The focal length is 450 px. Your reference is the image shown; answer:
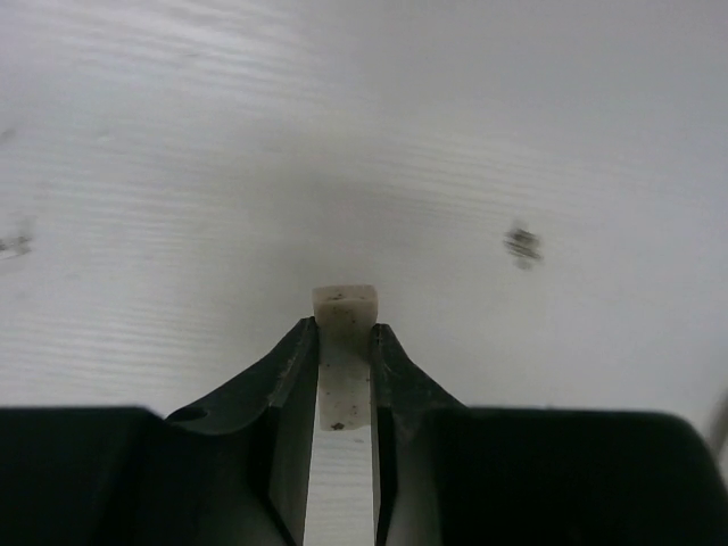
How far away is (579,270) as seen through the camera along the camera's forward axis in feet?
0.66

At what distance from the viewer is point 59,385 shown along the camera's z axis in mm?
168

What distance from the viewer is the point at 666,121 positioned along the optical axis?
18.4cm

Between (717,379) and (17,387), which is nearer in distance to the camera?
(17,387)

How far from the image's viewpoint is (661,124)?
18.4 cm

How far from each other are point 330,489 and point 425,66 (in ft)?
0.62

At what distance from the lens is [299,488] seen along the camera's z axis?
9.5 cm

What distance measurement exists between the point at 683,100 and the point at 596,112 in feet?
0.13

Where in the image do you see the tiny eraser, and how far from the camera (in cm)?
(342, 307), 13.9 cm

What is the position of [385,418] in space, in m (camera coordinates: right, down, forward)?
(0.004, 0.023, 0.074)

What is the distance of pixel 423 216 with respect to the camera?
0.576ft

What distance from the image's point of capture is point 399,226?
17.5 cm

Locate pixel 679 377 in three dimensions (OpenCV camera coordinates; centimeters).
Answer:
(17.3, 5.2, 23.7)

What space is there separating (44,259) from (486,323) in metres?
0.17

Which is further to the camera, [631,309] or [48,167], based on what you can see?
[631,309]

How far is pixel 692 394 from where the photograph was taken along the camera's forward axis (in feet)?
0.80

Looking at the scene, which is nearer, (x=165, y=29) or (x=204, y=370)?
(x=165, y=29)

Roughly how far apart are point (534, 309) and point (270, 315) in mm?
118
